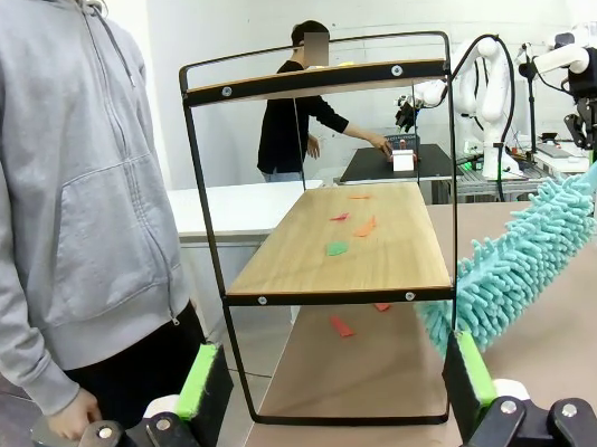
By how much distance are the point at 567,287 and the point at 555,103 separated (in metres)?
3.16

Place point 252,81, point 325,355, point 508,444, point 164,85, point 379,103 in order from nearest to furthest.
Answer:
point 508,444
point 252,81
point 325,355
point 164,85
point 379,103

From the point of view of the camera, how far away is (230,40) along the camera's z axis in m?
2.73

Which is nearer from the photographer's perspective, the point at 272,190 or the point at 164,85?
the point at 272,190

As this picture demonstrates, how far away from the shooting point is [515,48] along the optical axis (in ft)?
9.38

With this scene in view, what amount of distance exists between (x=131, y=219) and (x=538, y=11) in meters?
3.65

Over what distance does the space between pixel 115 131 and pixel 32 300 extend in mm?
261

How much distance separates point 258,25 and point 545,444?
356.3cm

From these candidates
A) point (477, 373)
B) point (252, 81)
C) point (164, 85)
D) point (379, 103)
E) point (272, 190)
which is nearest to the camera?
point (477, 373)

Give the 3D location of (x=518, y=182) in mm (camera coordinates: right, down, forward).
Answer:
(1075, -210, 1777)

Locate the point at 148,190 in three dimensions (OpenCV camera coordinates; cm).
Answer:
(-23.2, -5.2, 59.2)

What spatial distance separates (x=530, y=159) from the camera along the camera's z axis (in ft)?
6.93

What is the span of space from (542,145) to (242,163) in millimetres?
2126

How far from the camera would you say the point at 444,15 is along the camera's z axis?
2.89m

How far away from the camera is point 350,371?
46.3cm

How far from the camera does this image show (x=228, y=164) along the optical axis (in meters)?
2.72

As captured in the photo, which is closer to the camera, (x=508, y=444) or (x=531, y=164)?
(x=508, y=444)

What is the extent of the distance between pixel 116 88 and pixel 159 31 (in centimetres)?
155.0

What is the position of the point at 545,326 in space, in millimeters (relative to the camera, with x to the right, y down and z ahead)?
(339, 140, 471)

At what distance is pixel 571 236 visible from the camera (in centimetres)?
37.8

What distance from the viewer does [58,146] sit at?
43.6cm

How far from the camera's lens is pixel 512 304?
0.37 meters

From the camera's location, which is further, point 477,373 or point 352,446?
point 352,446
